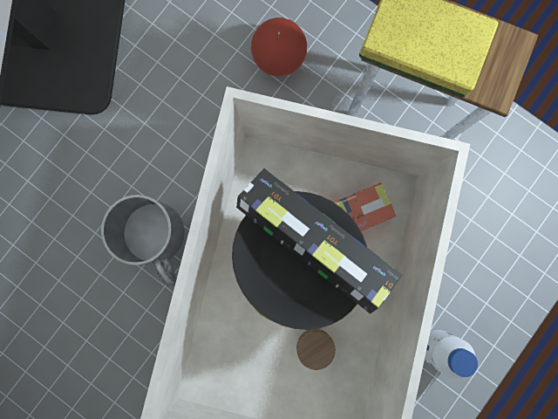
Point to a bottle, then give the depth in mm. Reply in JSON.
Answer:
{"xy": [451, 355], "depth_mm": 588}

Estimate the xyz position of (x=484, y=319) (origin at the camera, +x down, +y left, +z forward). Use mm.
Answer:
(145, -272, 683)

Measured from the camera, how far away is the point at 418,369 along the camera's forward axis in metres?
0.512

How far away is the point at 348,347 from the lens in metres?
0.678

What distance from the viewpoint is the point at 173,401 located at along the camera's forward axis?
0.643 m

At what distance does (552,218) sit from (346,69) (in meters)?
0.345

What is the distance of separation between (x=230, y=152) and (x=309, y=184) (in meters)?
0.135

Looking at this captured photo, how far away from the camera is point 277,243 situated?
1.921 ft

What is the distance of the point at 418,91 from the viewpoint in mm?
712

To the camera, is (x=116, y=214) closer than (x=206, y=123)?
Yes

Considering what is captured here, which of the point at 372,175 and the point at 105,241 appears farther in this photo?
the point at 372,175

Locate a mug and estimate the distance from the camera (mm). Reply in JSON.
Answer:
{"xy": [144, 234], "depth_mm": 692}

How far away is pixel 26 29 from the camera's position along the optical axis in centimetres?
64.5

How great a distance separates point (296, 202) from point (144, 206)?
248 millimetres

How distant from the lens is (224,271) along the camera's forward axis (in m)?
0.688

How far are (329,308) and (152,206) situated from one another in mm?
285

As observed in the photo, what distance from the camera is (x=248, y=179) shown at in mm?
699

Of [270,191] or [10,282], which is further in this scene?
[10,282]

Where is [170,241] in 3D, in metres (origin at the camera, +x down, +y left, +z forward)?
(0.038, 0.130, 0.619)
